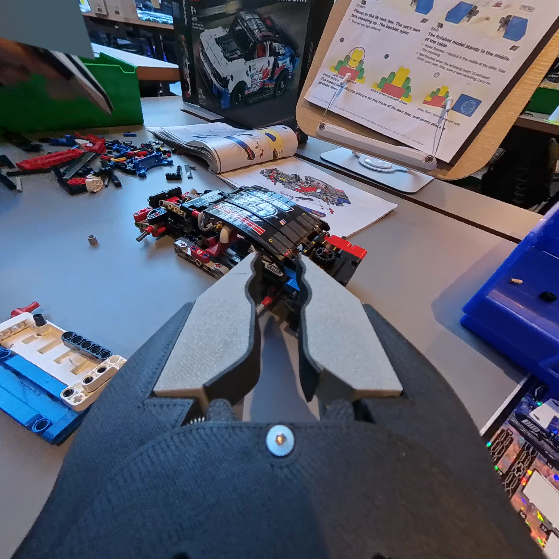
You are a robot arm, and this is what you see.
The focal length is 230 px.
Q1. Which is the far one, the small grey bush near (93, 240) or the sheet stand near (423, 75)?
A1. The sheet stand.

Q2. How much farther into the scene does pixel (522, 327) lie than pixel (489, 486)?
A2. 13.4 centimetres.

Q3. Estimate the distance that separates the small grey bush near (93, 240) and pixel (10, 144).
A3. 34.8 centimetres.

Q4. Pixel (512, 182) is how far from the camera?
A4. 143.3 centimetres.

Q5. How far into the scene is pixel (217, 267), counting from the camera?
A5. 23.2 centimetres.

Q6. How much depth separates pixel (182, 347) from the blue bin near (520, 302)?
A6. 19.0 centimetres.

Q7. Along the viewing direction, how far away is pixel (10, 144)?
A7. 39.6 centimetres.

